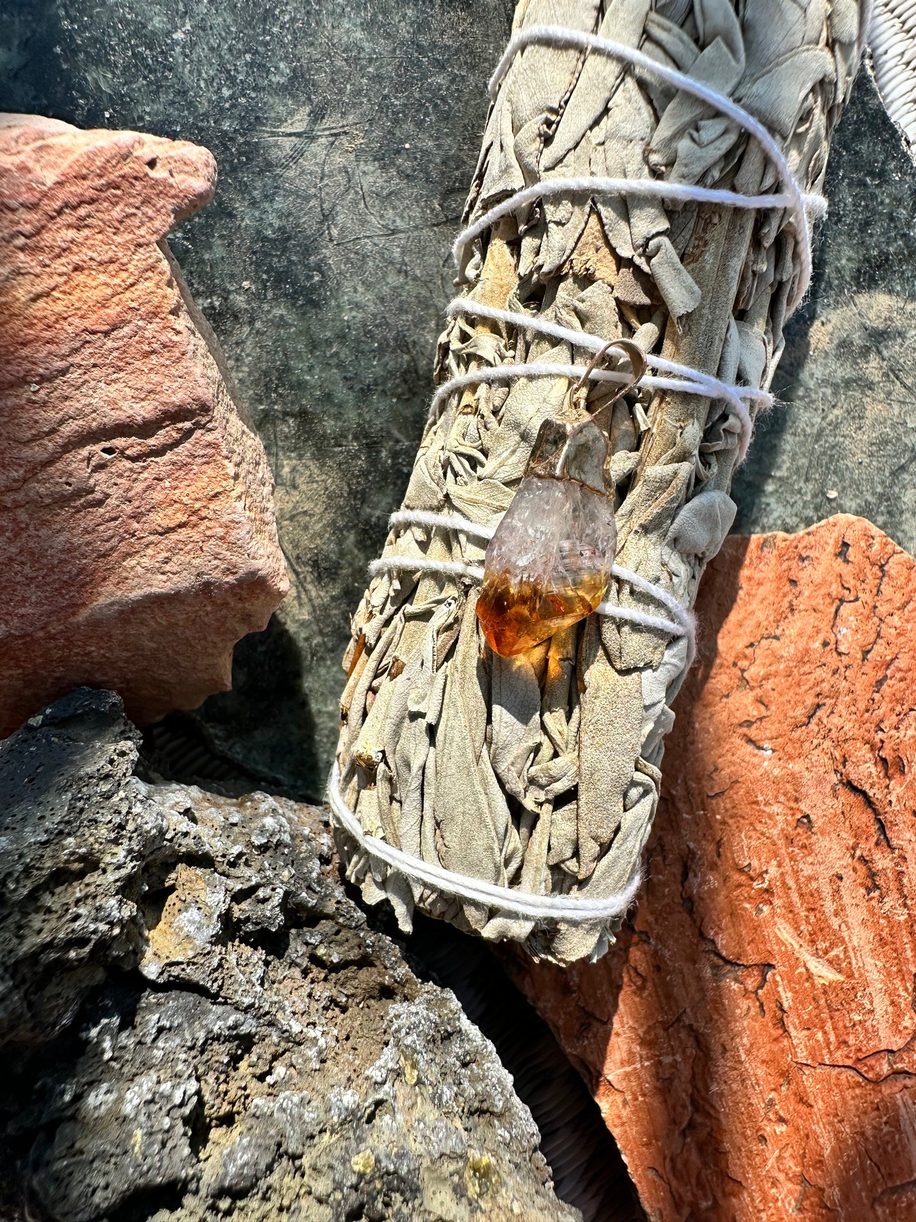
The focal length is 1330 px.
Question: What's the grasp width for the citrine gemstone pendant?
Answer: I'd estimate 0.5 inches.

Question: Which measures more along its longest side: the citrine gemstone pendant or the gold bail?
Answer: That's the citrine gemstone pendant.

Question: Depth reading at the gold bail?
Answer: Estimated at 6.4 inches.

Question: How far are the gold bail at (602, 361) and the citrine gemstone pendant at (556, 528) from each other?
Answer: Straight line: 0.9 inches.

Question: How far is the citrine gemstone pendant from me, looking through this camera?
Answer: Roughly 6.2 inches from the viewpoint.

